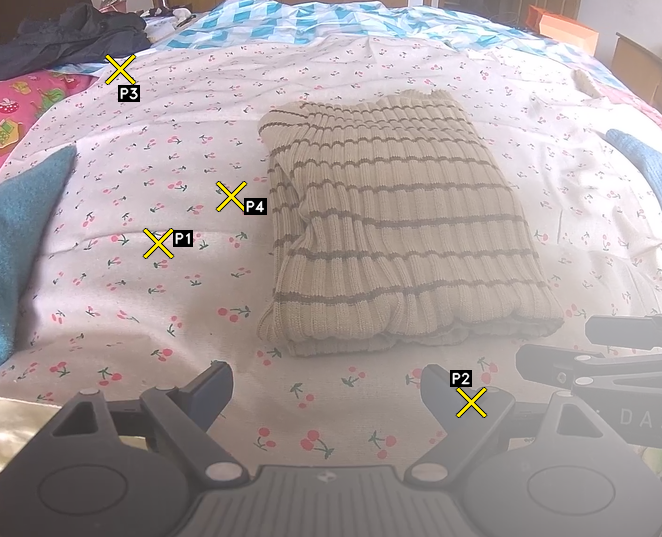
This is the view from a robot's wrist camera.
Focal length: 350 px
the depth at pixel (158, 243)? 9.5 in
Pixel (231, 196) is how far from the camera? 11.0 in
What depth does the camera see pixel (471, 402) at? 3.7 in
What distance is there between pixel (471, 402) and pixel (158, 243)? 9.2 in
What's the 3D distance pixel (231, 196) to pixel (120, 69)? 24.1 in
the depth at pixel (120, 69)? 22.6 in
